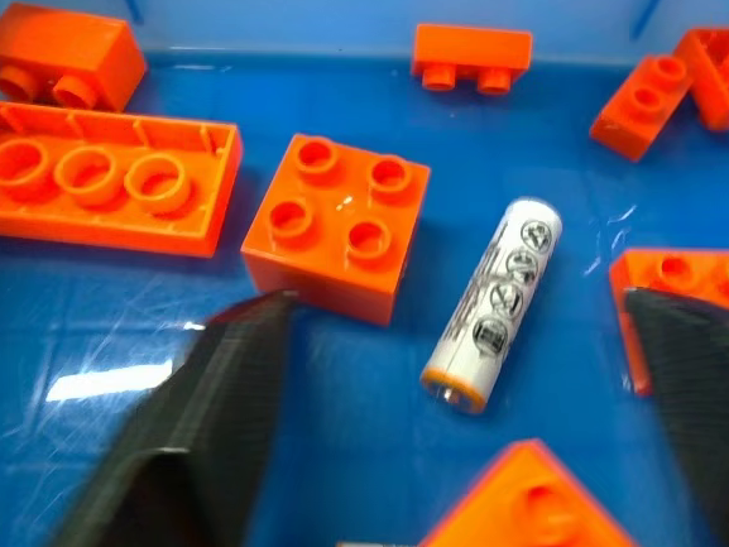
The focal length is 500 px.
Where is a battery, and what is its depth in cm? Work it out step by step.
Location: (460, 373)
Edges: (467, 288), (522, 315)
Size in pixels = √((522 − 467)² + (315 − 288)²) = 61 px
Actual size ≈ 1.3 cm
Depth = focal length × actual size / size in pixels = 500 × 1.3 / 61 = 10.7 cm
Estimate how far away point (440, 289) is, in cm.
11.6
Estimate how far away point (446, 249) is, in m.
0.121
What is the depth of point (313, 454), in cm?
9.7
